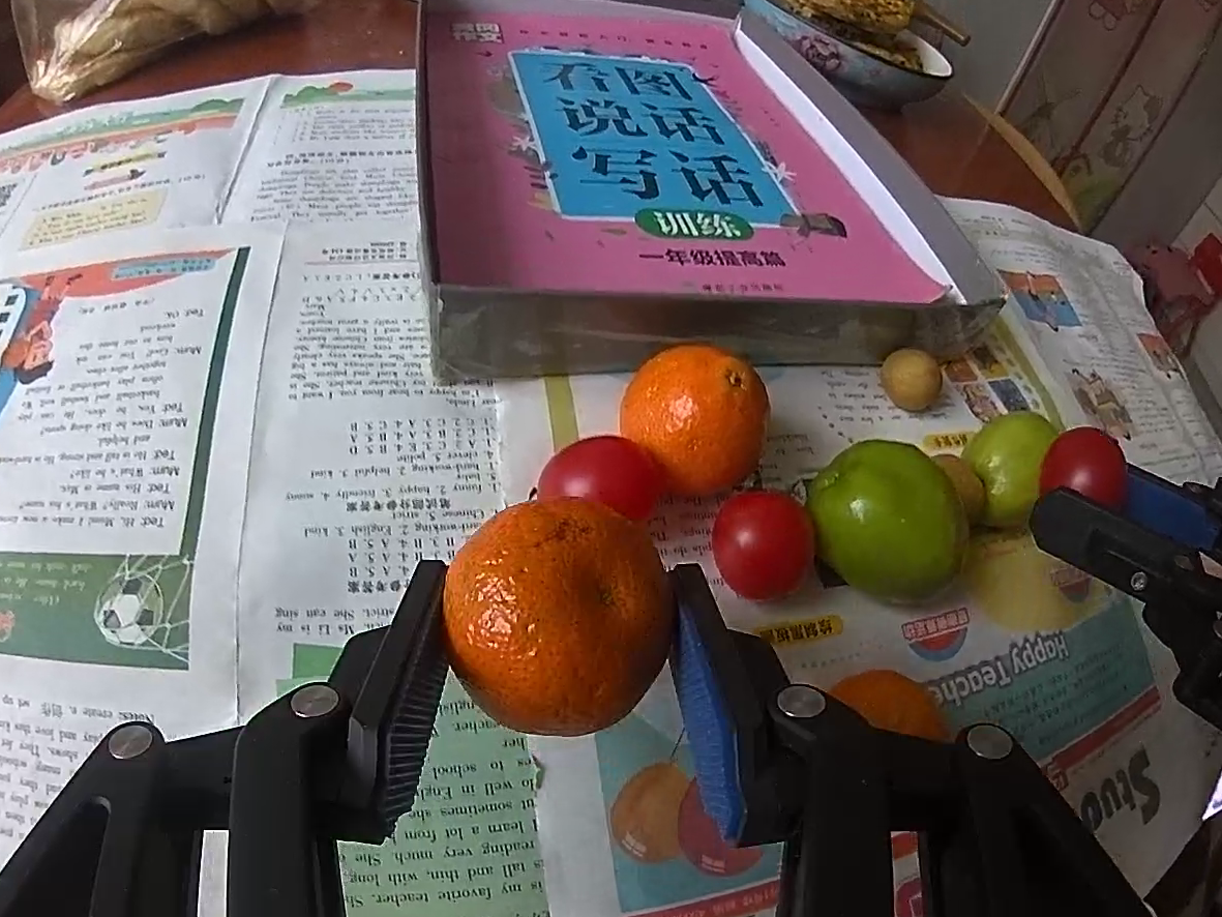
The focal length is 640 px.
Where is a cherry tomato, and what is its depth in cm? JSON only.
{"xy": [759, 536], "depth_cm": 15.7}
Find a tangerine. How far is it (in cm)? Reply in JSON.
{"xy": [558, 615], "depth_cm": 9.3}
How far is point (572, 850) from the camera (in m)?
0.125
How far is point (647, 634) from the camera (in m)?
0.098
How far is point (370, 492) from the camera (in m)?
0.171
